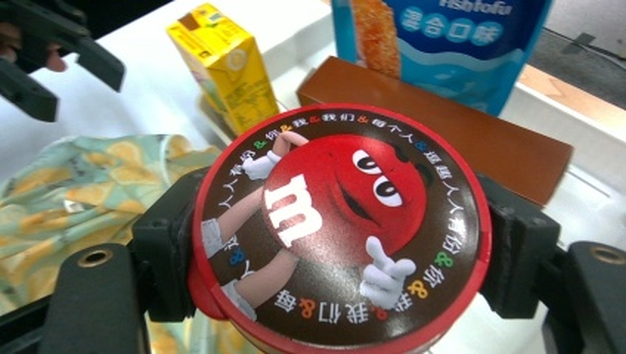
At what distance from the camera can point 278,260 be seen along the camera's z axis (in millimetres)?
67

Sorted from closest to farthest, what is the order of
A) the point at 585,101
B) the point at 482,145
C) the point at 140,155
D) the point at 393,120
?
the point at 393,120 < the point at 482,145 < the point at 140,155 < the point at 585,101

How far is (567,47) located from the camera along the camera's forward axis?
4.018 feet

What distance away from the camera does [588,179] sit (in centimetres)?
23.8

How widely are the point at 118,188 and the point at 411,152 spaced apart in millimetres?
235

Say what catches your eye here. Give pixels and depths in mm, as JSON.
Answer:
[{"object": "round candy tub", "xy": [340, 221], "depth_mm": 71}]

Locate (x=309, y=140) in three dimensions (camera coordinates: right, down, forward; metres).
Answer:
(-0.001, -0.009, 0.085)

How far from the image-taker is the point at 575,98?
0.31m

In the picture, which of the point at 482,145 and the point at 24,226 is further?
the point at 24,226

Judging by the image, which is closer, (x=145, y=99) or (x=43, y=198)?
(x=43, y=198)

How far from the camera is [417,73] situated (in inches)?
9.29

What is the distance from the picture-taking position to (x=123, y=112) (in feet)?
1.19

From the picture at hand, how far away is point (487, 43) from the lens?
196mm

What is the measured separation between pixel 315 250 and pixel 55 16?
296mm

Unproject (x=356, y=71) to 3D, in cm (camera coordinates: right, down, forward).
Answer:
(3.5, -8.4, 25.7)

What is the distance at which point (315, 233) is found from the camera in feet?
0.23

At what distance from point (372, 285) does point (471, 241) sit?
0.02 meters
